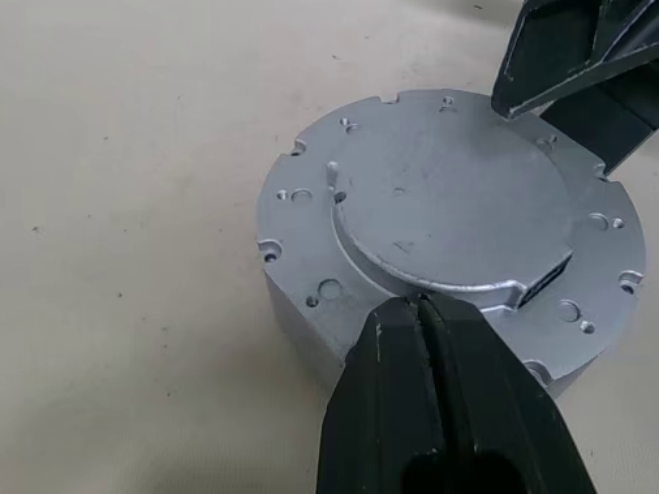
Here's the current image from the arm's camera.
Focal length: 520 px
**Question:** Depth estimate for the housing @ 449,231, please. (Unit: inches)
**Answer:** The depth is 4.3in.

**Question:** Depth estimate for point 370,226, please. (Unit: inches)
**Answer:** The depth is 4.3in.

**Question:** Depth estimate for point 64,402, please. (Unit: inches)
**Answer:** The depth is 4.6in.

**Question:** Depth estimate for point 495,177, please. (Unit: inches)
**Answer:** The depth is 4.6in.

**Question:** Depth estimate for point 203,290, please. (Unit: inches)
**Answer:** The depth is 5.3in.

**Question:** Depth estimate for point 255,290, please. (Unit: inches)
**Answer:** The depth is 5.4in.

